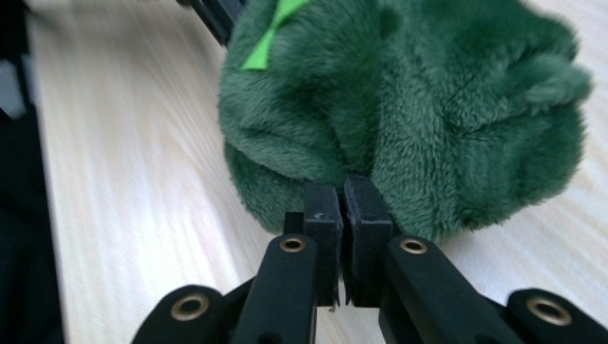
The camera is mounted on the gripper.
### Relative to the camera, is the spot at (592, 56) farther off than the spot at (129, 37)? (Y/N)
N

### Estimate how far from the lens the spot at (485, 242) is.
Maybe 13.8 centimeters.

### What's the camera depth reading for the spot at (144, 55)?
Looks like 22.8 centimeters.

### Now find how far the spot at (445, 250) is from the spot at (485, 242).
Straight line: 1.8 centimeters.

### Is the distance from the camera to the spot at (83, 50) greater than the distance to the spot at (445, 250)? (Y/N)
Y

### need distance the spot at (485, 254) to the spot at (592, 56)
Around 14.6 centimeters, point to point.

### For this image, determine the depth of the spot at (485, 254).
13.5 centimeters from the camera.

